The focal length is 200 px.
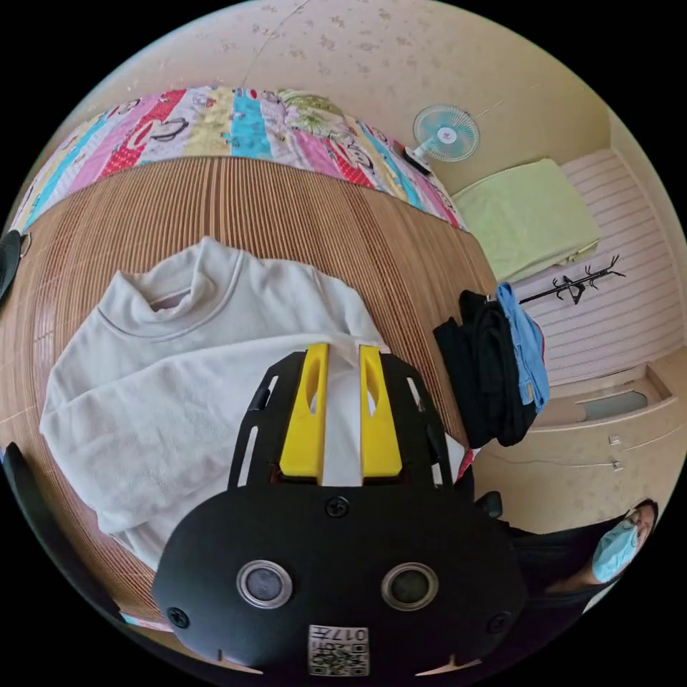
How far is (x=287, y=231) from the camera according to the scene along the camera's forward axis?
347 millimetres

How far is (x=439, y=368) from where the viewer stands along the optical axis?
49.6 centimetres

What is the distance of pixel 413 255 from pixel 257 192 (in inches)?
18.26

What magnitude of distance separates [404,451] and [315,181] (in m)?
0.619

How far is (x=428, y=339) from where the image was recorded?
1.629 ft

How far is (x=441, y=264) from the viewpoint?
2.143 feet

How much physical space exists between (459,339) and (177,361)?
22.08 inches

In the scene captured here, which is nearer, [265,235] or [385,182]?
[265,235]

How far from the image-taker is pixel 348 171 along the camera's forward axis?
1.745 ft

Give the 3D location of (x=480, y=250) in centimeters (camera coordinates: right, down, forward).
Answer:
(86.6, -64.3, 103.1)

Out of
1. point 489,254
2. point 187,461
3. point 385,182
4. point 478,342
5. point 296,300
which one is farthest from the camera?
point 489,254

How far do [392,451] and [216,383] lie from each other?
8.19 inches

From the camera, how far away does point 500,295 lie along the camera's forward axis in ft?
1.312

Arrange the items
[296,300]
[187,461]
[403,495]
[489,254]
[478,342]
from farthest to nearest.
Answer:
[489,254]
[478,342]
[296,300]
[187,461]
[403,495]

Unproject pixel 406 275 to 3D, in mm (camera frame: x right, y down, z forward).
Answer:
(167, -203, 515)

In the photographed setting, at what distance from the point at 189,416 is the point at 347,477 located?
0.240 m

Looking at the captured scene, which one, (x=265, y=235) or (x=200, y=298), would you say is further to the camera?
(x=265, y=235)

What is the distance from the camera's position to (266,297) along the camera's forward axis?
24.9 centimetres

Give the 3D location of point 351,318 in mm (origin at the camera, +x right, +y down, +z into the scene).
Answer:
(9, -48, 305)

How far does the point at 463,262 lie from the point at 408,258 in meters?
0.442

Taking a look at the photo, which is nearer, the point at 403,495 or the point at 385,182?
the point at 403,495

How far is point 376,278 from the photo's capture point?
17.59 inches

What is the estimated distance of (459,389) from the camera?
1.544ft
